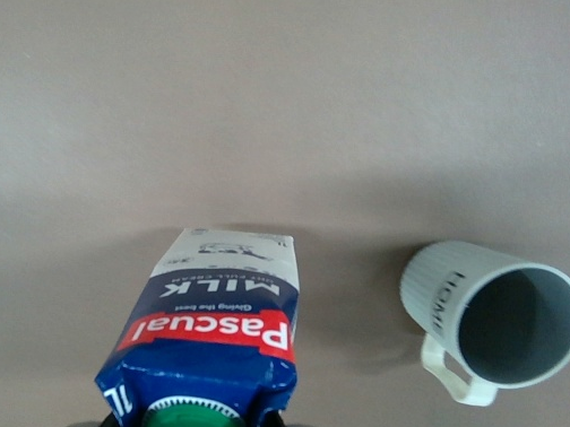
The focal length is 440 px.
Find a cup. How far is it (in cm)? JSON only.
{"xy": [507, 313], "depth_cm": 33.3}
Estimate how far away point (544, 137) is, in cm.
33.9
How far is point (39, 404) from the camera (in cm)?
39.0
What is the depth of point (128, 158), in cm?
34.5
